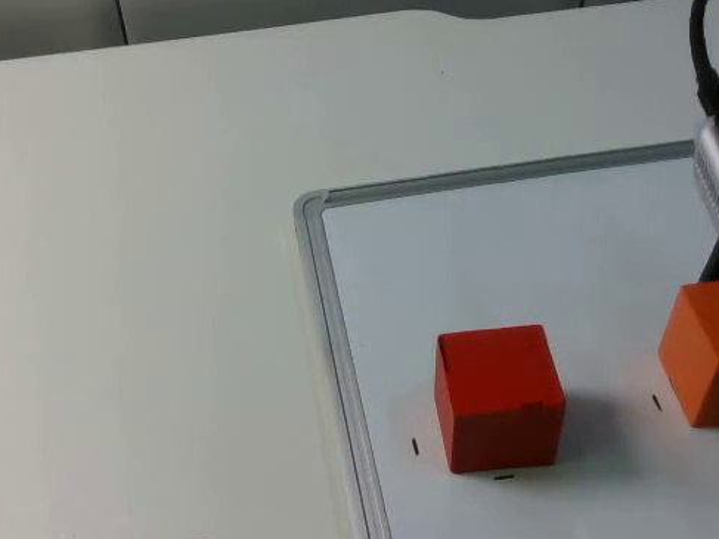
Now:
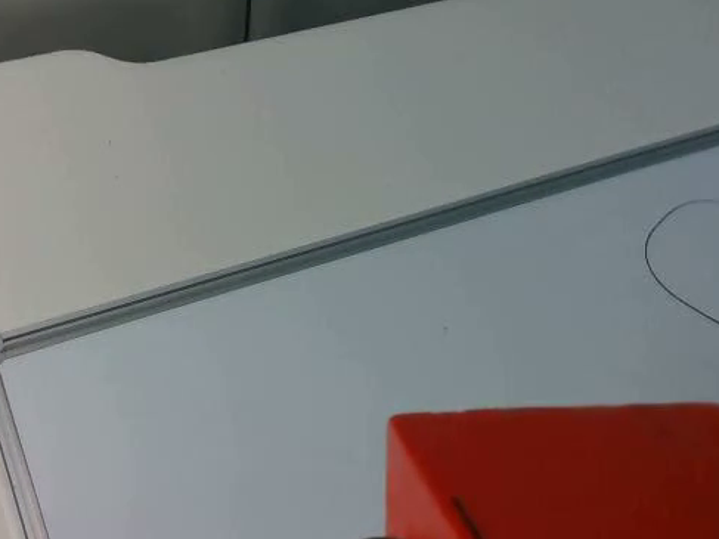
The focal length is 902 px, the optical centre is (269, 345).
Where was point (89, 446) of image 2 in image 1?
[391, 278]
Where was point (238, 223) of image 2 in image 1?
[555, 132]
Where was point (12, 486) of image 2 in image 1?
[320, 299]
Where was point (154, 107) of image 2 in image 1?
[486, 47]
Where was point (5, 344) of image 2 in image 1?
[330, 195]
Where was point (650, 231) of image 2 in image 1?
out of view
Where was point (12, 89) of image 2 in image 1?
[362, 32]
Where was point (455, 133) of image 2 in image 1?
out of view
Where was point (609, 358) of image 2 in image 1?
out of view
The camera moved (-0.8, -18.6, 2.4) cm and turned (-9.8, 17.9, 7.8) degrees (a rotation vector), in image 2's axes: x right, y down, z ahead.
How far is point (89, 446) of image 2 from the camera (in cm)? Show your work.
Same point in image 1: (391, 278)
Lens distortion: small
Corrected for the turn = (391, 278) rotated by (9.8, -17.9, -7.8) degrees = (85, 120)
Parallax in y = 120 - 446 = -326 px
Pixels from centre = 120 - 345 = -225 px
Depth = (focal length × move down - pixels from centre × move ahead) / parallax = (902 × (-18.6) - (-225) × 2.4) / (-326) = (-16777.2 - (-540)) / (-326) = -16237.2 / (-326) = 49.8 cm
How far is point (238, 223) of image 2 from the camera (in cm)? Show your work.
Same point in image 1: (555, 132)
Lens distortion: small
Corrected for the turn = (555, 132) rotated by (9.8, -17.9, -7.8) degrees = (230, -46)
Parallax in y = -46 - 223 = -269 px
Pixels from centre = -46 - 345 = -391 px
Depth = (focal length × move down - pixels from centre × move ahead) / parallax = (902 × (-18.6) - (-391) × 2.4) / (-269) = (-16777.2 - (-938.4)) / (-269) = -15838.8 / (-269) = 58.9 cm
